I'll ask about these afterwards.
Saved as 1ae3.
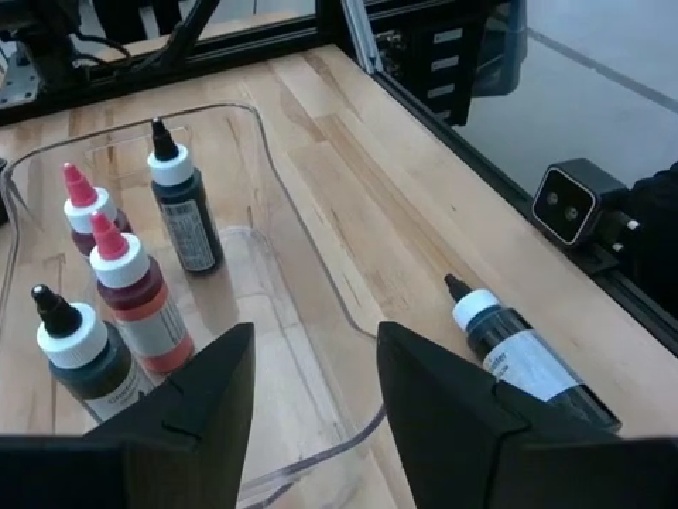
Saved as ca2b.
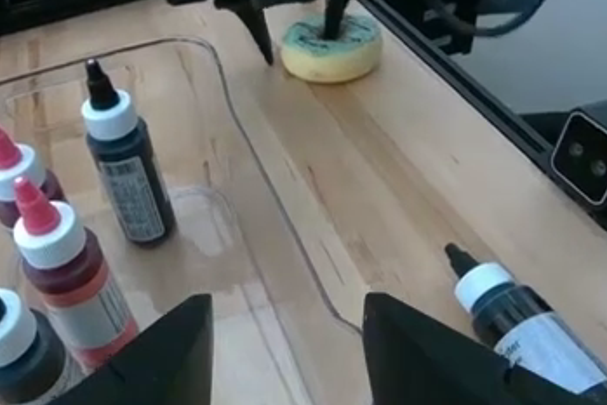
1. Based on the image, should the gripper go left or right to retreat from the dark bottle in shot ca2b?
left
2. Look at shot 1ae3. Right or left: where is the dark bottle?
left
